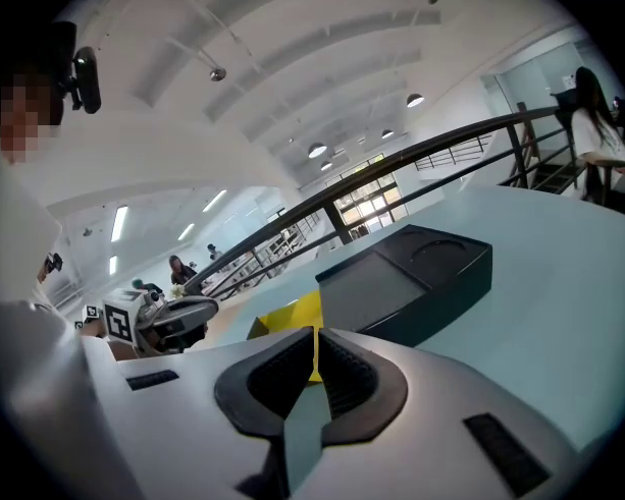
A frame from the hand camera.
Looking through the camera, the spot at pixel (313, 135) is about 4.66 meters away.
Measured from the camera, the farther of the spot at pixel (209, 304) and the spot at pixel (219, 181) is the spot at pixel (219, 181).
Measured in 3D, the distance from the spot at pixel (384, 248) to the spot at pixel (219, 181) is 2.82 meters.
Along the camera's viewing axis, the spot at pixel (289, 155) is 5.27 meters out.
